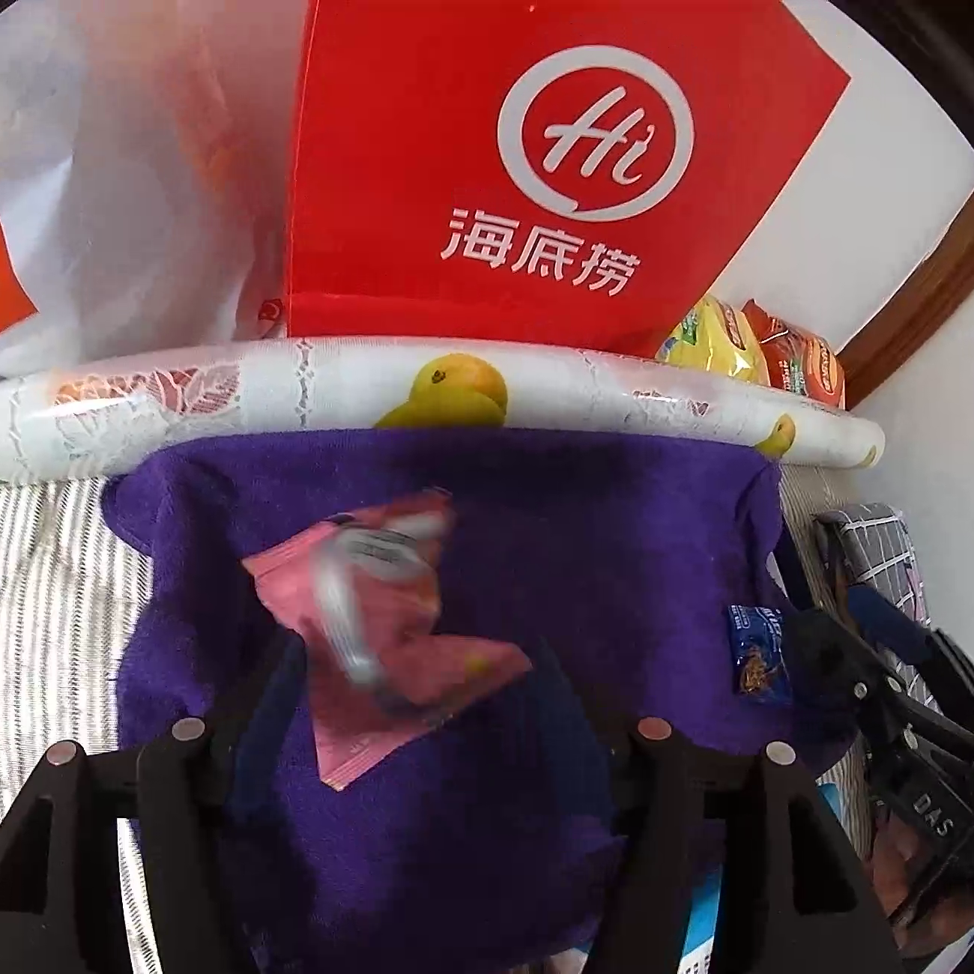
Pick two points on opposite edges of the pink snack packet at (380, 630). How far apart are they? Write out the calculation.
Actual span ≈ 7.2 cm
Edges: (326, 521), (430, 730)
Span in the image = sqrt((430 - 326)^2 + (730 - 521)^2) = 233 px
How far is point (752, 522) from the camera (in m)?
0.23
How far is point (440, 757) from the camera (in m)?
0.16
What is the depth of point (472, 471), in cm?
19.7
